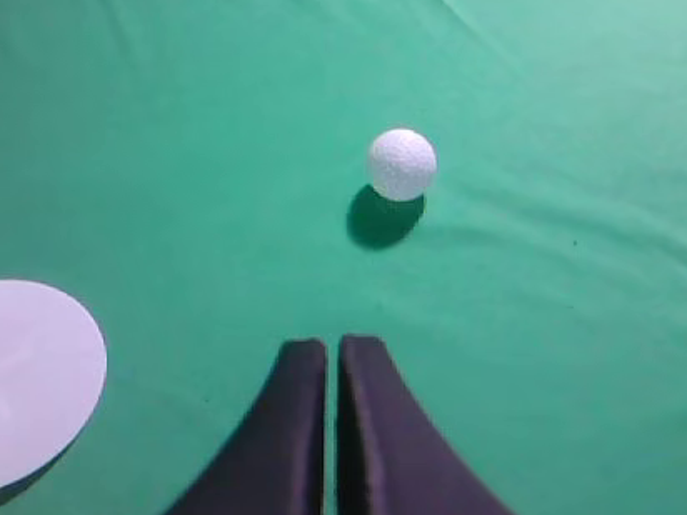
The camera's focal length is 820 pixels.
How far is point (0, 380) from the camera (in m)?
0.404
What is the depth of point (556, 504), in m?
0.347
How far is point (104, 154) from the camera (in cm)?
51.5
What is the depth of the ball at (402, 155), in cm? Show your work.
True size ≈ 3.9 cm
Edge pixels: (402, 129), (402, 200)
Size in the image = 200 − 129 = 71 px
Distance from the camera = focal length × true size / size in the image = 820 × 3.9 / 71 = 45.0 cm
